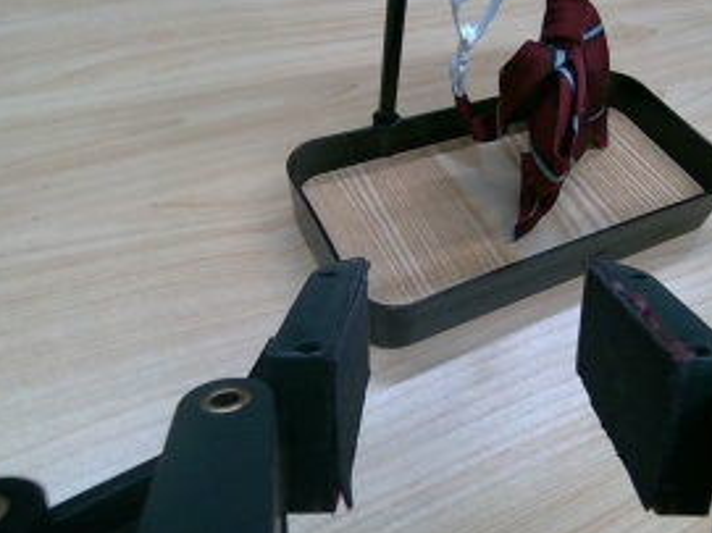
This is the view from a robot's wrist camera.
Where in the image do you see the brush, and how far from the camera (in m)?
Not in frame
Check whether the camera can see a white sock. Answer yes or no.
No
